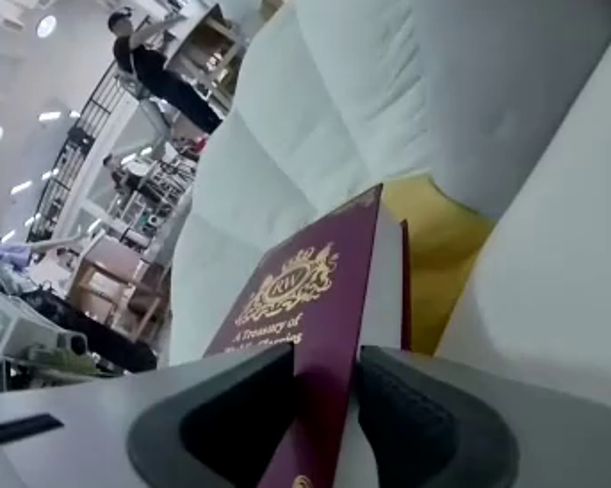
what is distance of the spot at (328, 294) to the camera ~0.140 m
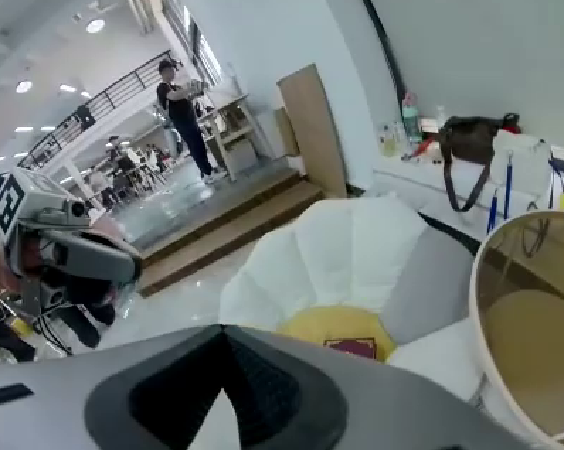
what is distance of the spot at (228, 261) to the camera ~1.777 m
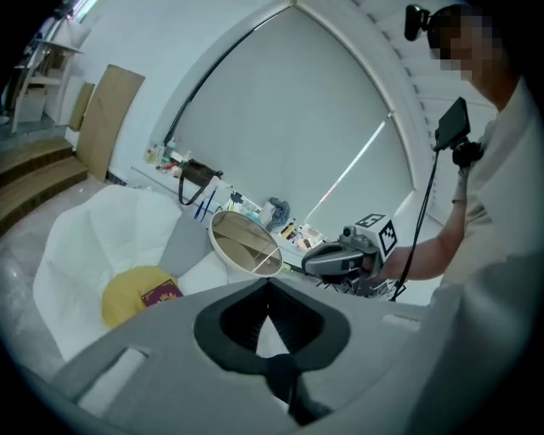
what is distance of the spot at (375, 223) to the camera ~0.207 m
